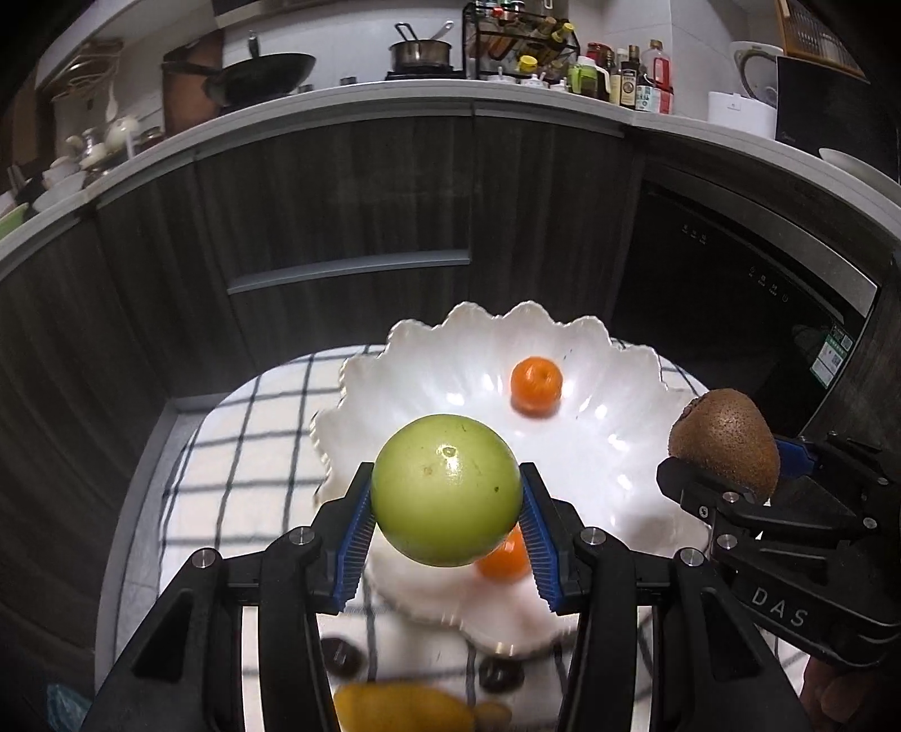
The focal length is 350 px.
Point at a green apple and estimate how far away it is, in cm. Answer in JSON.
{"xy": [445, 478], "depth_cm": 8.6}
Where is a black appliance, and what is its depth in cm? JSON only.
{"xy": [733, 293], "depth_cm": 44.0}
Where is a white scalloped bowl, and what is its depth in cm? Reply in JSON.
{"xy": [598, 453], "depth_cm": 27.2}
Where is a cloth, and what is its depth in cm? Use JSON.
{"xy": [248, 473], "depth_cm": 26.2}
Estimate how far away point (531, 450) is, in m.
0.278
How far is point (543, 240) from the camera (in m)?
0.746
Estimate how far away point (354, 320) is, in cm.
82.0
